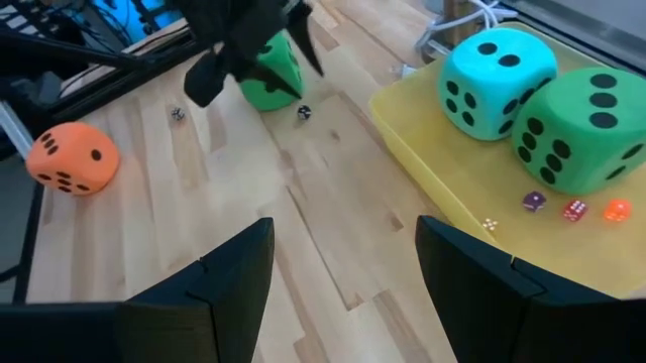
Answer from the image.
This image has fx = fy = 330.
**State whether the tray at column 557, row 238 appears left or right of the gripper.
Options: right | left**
right

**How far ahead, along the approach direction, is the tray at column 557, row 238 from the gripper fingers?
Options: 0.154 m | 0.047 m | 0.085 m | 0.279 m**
0.154 m

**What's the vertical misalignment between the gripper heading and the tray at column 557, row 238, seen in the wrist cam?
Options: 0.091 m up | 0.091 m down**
0.091 m down

